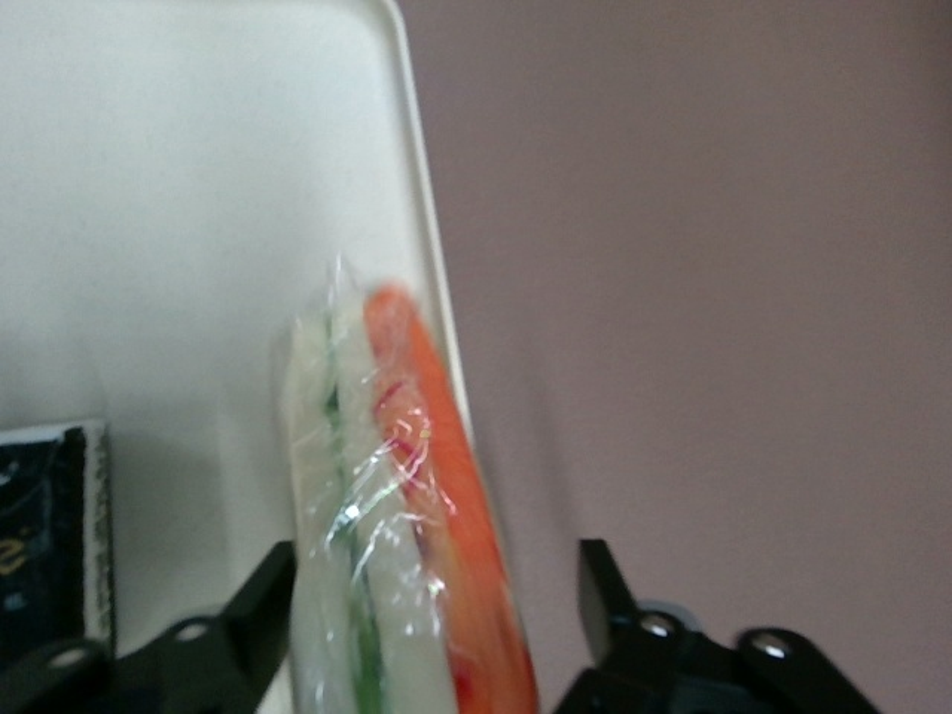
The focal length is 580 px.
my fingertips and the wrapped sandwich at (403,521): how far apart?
I estimate 1.7 cm.
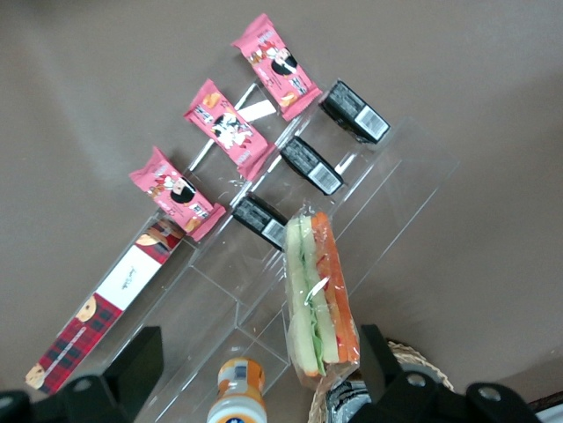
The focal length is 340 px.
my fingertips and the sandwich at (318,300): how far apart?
I estimate 14.8 cm.
